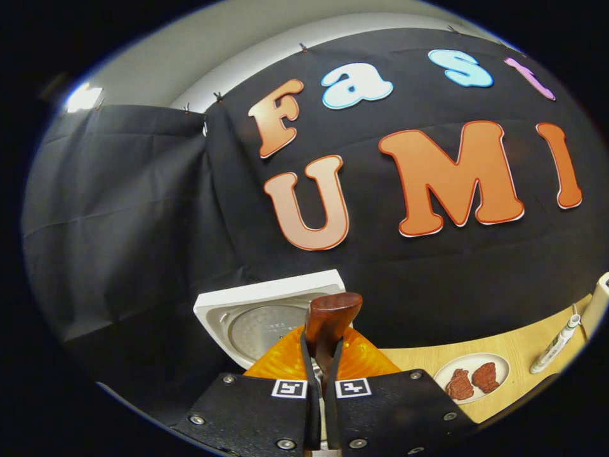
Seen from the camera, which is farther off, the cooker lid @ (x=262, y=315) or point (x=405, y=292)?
Point (x=405, y=292), I'd say.
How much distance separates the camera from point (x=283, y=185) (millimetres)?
Roughly 690 millimetres from the viewpoint.
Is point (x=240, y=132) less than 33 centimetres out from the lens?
Nope.
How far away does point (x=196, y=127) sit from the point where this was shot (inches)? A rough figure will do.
I'd say 33 inches.
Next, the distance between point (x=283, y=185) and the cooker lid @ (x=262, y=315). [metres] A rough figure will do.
It comes to 0.53 metres.
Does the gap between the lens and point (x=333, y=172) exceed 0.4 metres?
Yep.
